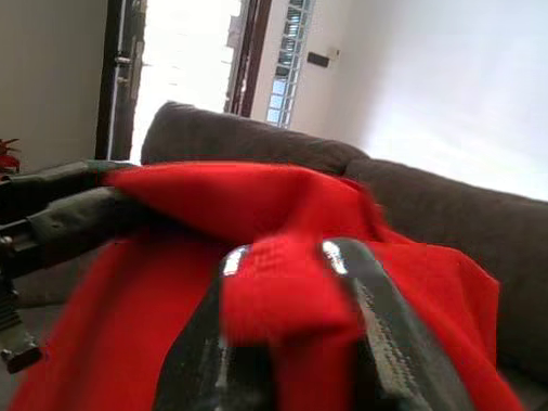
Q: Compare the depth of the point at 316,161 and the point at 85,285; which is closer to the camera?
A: Looks like the point at 85,285.
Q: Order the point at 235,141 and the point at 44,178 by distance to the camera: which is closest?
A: The point at 44,178 is closest.
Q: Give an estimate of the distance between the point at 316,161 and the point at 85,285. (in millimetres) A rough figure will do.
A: That's roughly 719 mm.
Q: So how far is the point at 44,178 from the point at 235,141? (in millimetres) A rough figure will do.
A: They're about 728 mm apart.
